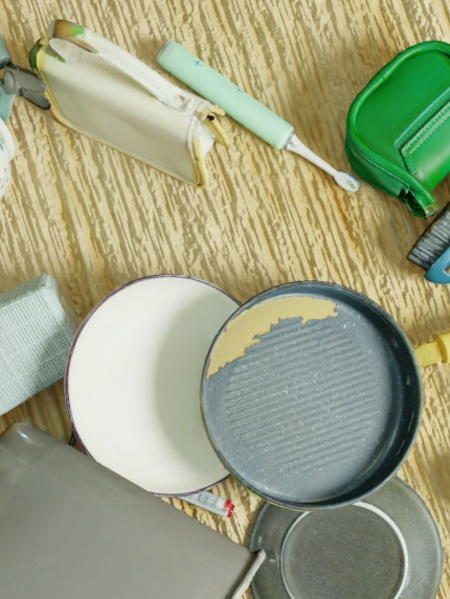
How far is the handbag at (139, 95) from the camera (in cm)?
81.3
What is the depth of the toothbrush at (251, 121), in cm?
88.4
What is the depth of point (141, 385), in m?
0.82
